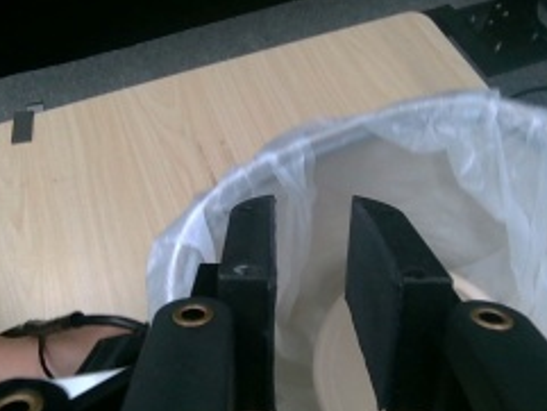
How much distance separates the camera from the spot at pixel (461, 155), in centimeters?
24 cm, roughly.

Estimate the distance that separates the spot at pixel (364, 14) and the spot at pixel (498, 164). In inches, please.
Roughly 56 in in a straight line.

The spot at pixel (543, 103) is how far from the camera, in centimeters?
That's 143 cm.

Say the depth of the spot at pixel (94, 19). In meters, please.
Maybe 1.20 m.

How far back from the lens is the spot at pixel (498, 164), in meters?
That's 0.24 m.

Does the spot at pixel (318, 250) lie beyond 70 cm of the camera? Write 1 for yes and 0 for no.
0

